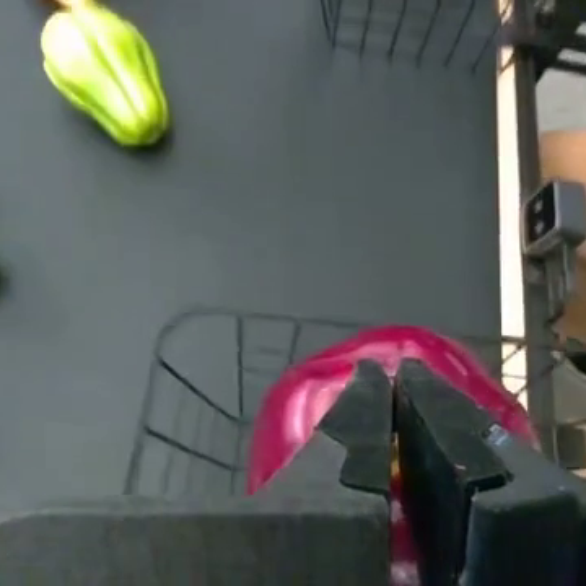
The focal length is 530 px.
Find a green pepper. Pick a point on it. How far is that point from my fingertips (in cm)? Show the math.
Where the fingertips would meet: pixel (385, 390), depth ≈ 11.0 cm
Green pepper: pixel (98, 57), depth ≈ 35.6 cm
Ahead = object depth - fingertip depth = 35.6 - 11.0 = 24.6 cm
Right of the fingertips ≈ -17.2 cm
Down from the fingertips ≈ -18.3 cm
Total distance = √(ahead² + right² + down²) = √(24.6² + (-17.2)² + (-18.3)²) = 35.2 cm
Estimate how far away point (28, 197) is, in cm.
36.6
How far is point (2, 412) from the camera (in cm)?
30.8
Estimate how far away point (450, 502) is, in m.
0.063
